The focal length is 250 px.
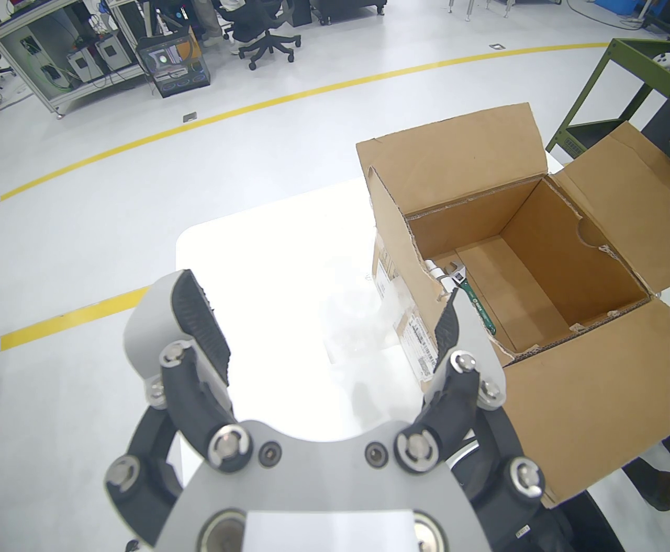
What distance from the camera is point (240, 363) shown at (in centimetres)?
45.9

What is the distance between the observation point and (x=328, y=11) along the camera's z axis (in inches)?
102.06

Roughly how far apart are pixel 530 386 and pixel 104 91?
3.98 metres

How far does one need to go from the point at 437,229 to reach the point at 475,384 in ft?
1.33

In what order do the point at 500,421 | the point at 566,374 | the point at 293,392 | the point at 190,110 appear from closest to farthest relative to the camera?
1. the point at 500,421
2. the point at 566,374
3. the point at 293,392
4. the point at 190,110

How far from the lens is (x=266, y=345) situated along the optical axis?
1.546 ft

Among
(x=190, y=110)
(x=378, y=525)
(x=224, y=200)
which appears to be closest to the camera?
(x=378, y=525)

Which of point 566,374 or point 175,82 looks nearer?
point 566,374

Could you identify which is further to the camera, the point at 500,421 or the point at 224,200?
the point at 224,200

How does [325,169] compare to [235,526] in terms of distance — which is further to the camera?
[325,169]

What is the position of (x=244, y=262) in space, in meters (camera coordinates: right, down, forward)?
(-0.181, -0.038, 0.564)

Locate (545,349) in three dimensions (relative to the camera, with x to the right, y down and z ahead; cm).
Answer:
(25.0, 8.0, 27.0)

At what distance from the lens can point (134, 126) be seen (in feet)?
6.61

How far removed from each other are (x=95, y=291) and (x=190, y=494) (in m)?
1.72

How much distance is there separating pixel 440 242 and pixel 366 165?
8.72 inches

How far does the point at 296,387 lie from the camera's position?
0.43 metres

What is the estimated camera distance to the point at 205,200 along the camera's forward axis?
4.987 ft

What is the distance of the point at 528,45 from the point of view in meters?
2.20

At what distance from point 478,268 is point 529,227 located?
0.12 m

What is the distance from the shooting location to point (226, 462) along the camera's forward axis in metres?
0.06

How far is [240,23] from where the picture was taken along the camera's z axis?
209.6 cm

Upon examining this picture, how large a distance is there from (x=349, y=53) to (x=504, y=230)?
271.7 cm

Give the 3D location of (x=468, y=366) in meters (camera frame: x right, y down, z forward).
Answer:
(0.050, 0.030, 0.085)
